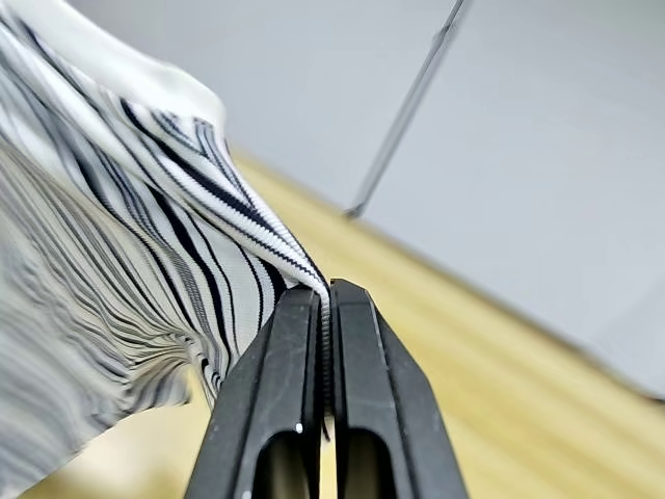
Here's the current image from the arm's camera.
How much distance separates the camera from the spot at pixel (79, 34) in cm?
9.2 cm
How far is the spot at pixel (26, 474) from me, looking through this camera in cm?
17.5 cm
Looking at this photo, is the spot at pixel (520, 330) or the spot at pixel (205, 298) farther from where the picture was taken?
the spot at pixel (520, 330)
Which is closer to where the photo was taken from, the spot at pixel (440, 36) or the spot at pixel (204, 351)?
the spot at pixel (204, 351)
Camera distance of the spot at pixel (160, 311) in cm?
13.2 cm
Next, the distance between the spot at pixel (204, 351) and the spot at pixel (79, 34). In cm, please.
11.7 cm
Please determine how far apart the spot at pixel (440, 36) and the spot at pixel (205, 298) are. In cm, please.
89.5 cm
